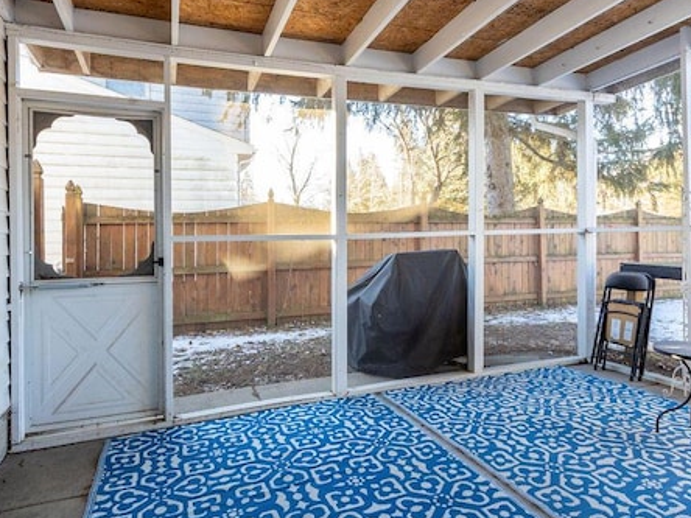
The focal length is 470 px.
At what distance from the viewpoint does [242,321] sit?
14.5 feet

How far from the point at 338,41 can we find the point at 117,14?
1.69 meters

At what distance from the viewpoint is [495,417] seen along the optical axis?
3493 mm

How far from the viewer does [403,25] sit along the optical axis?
360 cm

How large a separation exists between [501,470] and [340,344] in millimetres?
1636

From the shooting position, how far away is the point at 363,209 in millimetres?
4189

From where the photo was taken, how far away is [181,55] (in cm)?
343

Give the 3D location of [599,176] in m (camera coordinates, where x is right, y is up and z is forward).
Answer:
(2.77, 0.91, 5.09)

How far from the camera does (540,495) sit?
2.48m

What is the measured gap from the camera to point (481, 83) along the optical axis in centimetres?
439

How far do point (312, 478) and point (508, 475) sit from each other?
1.10 metres

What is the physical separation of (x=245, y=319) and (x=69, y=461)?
1.82m

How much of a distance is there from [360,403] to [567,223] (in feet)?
10.2

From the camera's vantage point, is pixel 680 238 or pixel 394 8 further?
pixel 680 238

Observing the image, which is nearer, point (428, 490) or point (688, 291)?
point (428, 490)

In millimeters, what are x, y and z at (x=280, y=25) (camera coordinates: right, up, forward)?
(-445, 1607, 3127)

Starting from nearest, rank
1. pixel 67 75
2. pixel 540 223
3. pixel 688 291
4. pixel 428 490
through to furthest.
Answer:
pixel 428 490 → pixel 67 75 → pixel 688 291 → pixel 540 223

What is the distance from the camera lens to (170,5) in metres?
3.12

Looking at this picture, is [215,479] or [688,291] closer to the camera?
[215,479]

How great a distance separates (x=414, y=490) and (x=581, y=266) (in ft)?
11.3

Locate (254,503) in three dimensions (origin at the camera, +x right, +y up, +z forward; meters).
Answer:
(-0.47, -1.26, 2.46)

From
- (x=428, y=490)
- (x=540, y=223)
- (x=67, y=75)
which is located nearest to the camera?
(x=428, y=490)

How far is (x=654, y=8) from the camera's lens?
3.43m
